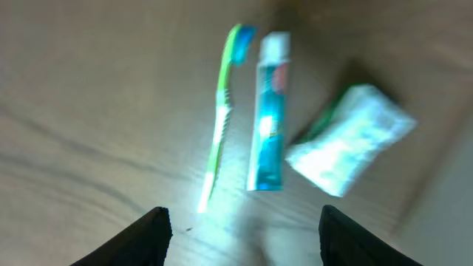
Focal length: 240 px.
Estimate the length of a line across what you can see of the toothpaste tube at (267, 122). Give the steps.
True span ≈ 14.2 cm
Opposite edges: (263, 190), (273, 32)
Apparent span = √((273 - 263)² + (190 - 32)²) = 158 px
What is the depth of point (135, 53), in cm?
22.4
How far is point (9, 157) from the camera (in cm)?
27.7
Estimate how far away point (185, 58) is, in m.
0.218
